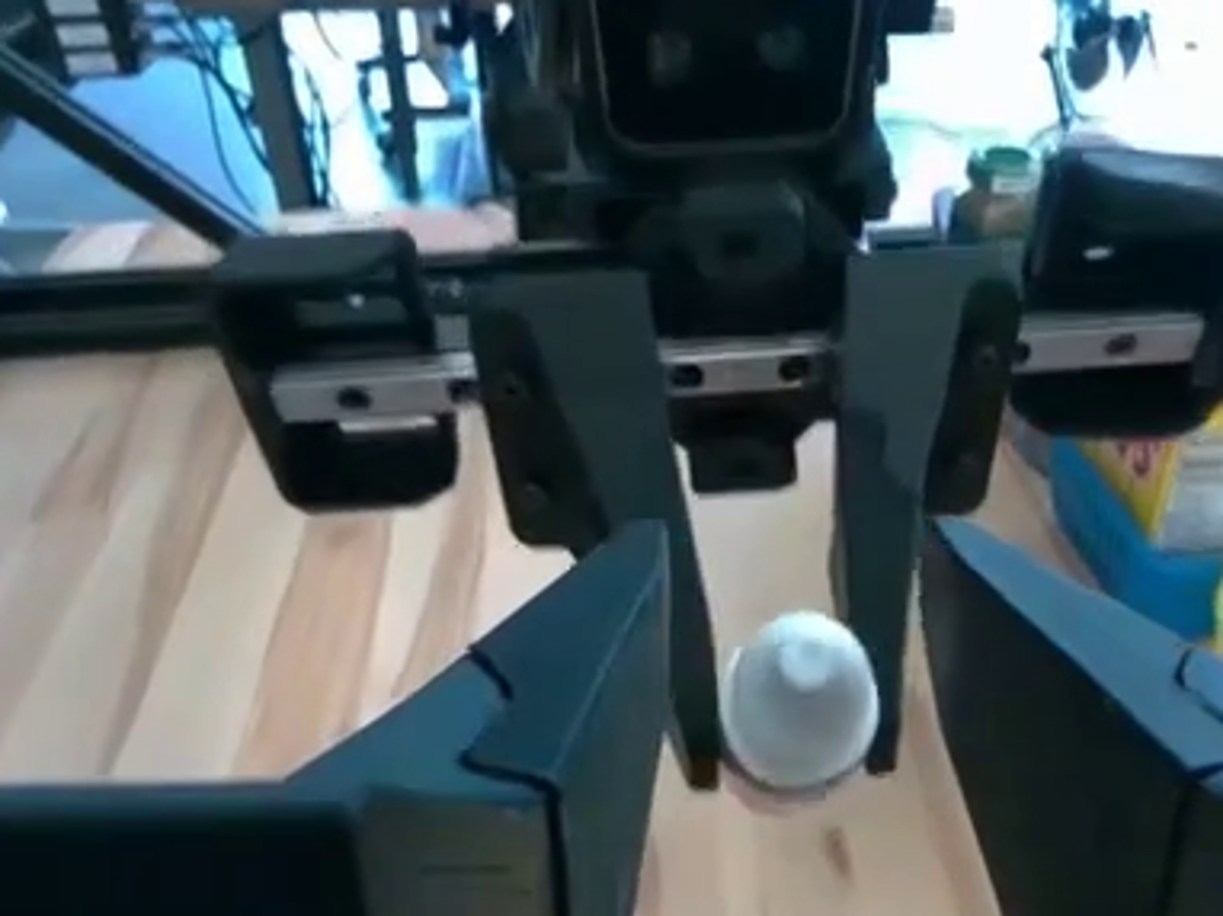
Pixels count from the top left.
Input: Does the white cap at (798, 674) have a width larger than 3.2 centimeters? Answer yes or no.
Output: No
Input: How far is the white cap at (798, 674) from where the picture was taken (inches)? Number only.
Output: 4.5
